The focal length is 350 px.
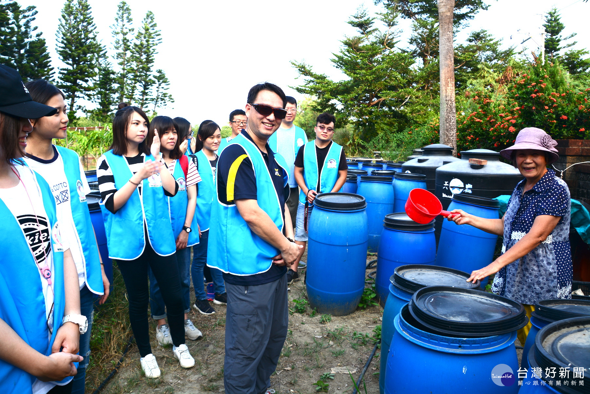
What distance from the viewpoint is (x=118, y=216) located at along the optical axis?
7.77 feet

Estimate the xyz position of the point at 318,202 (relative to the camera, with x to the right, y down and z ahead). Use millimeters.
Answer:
(244, 56, 3670)

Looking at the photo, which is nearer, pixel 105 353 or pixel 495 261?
pixel 495 261

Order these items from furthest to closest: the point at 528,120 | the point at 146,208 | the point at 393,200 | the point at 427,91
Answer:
the point at 427,91
the point at 528,120
the point at 393,200
the point at 146,208

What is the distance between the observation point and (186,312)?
3.30 m

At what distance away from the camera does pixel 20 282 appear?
3.53 ft

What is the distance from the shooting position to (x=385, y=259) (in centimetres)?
363

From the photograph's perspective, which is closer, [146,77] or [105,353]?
[105,353]

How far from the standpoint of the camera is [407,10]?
23703 millimetres

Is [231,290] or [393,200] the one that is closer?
[231,290]

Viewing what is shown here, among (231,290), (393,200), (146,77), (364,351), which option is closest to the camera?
(231,290)

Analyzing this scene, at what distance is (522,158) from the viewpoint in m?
2.31

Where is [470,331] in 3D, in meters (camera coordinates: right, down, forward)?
(0.78, 0.59, 1.55)

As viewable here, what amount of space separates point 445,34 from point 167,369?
933 cm

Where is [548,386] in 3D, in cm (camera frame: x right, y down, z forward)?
(84, 62, 116)

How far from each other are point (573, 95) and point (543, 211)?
538cm

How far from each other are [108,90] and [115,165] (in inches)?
1678

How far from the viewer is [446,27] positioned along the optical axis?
28.6ft

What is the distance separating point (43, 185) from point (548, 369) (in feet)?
6.11

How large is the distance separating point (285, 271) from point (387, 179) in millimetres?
3635

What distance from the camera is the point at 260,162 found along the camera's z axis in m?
1.97

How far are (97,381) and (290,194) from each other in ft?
9.25

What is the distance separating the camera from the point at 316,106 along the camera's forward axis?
895 inches
